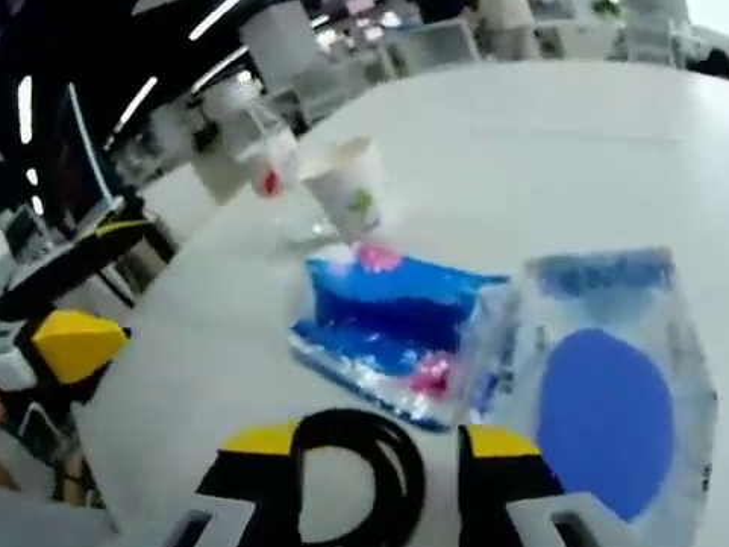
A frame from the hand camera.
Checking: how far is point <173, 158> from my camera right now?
466.1 cm.
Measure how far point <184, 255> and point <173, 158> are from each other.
553.2 cm.
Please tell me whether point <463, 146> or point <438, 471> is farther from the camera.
Point <463, 146>.
